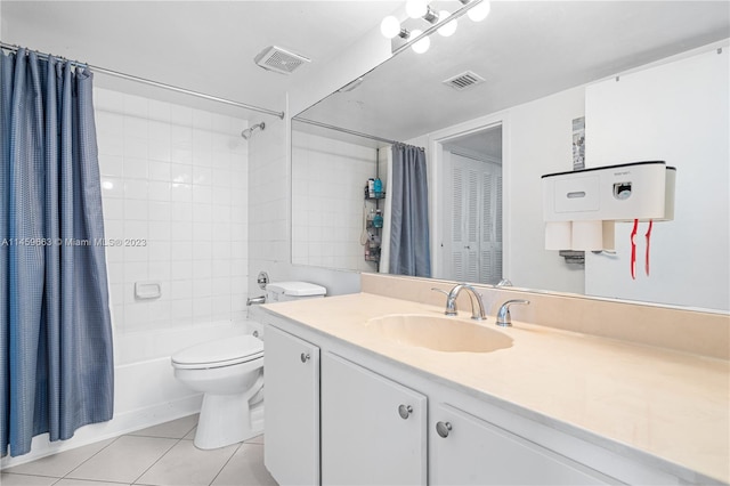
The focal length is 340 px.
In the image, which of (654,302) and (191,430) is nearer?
(654,302)

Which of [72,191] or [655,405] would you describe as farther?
[72,191]

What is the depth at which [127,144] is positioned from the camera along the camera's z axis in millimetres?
2461

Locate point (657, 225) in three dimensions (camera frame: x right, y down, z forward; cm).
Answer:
(74, -4, 87)

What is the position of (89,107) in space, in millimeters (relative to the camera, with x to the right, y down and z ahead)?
(-1439, -706, 1791)

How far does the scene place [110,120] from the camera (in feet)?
7.84

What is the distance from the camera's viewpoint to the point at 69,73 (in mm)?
1731

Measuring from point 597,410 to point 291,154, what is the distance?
7.34 ft

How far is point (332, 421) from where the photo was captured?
103 centimetres

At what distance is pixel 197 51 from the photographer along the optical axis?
190cm

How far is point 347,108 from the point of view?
1.92 m

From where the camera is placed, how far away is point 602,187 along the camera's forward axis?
3.07 ft

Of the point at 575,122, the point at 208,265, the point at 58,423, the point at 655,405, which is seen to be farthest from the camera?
the point at 208,265

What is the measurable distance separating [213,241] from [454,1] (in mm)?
2390

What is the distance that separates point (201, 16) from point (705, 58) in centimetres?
186

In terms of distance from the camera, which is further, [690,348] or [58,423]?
[58,423]

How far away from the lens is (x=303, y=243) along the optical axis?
229cm

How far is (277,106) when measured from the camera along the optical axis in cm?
258

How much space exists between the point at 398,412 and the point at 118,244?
2.49 metres

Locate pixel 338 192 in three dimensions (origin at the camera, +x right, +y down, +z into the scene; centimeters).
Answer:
(-16, -30, 205)

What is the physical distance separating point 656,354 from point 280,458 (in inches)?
48.9

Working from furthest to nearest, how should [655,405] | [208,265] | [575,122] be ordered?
1. [208,265]
2. [575,122]
3. [655,405]

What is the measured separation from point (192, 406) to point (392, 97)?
2191 millimetres
